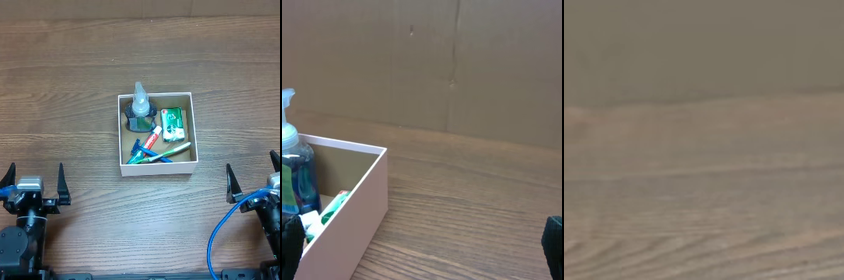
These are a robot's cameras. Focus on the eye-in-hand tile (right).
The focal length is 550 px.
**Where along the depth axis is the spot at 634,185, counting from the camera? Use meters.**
0.461 m

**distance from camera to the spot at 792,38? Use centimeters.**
60.2 cm

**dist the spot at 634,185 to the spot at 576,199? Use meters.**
0.050 m

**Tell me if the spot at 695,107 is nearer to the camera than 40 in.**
yes

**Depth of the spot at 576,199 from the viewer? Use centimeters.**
44.2 cm

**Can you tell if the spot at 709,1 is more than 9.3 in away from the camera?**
yes

